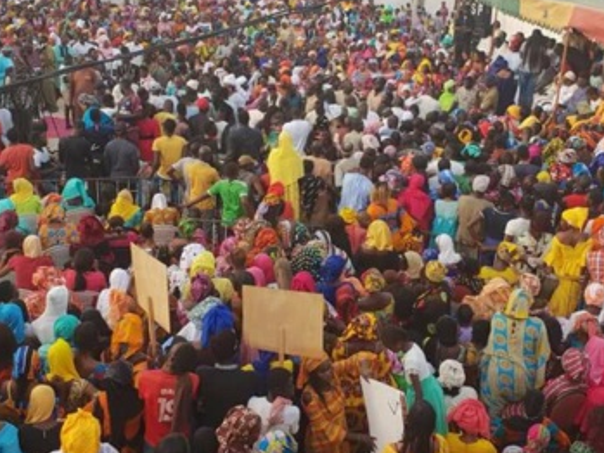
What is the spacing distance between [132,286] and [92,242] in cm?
110

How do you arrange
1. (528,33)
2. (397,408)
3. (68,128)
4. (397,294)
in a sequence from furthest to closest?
(528,33) > (68,128) > (397,294) > (397,408)

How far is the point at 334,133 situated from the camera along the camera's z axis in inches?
412

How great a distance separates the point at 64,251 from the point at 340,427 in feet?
10.4

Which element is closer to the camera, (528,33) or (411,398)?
(411,398)

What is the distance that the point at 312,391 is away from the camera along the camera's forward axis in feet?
16.0

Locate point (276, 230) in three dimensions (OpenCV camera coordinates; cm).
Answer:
(-21, 3, 725)

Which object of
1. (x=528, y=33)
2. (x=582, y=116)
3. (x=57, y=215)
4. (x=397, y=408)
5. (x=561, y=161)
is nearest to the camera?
(x=397, y=408)

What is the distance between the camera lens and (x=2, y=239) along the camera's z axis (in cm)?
709

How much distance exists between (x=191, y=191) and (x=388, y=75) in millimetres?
8294

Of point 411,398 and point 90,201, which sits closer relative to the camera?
point 411,398

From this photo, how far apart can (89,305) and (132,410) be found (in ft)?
5.06

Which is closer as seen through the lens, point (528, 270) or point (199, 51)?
point (528, 270)

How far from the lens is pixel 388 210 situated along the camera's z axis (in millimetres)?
8060

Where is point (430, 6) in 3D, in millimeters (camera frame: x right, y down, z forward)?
(5091, -8769, 33970)

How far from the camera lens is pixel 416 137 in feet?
33.0

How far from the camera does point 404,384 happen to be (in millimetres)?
5005

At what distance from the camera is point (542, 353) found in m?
5.52

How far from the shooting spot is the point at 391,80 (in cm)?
1503

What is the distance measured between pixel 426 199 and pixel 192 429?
3924 millimetres

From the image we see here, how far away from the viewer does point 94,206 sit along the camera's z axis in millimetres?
8603

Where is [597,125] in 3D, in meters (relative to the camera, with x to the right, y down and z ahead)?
(3.80, -1.30, 10.98)

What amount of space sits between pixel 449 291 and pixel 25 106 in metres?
9.30
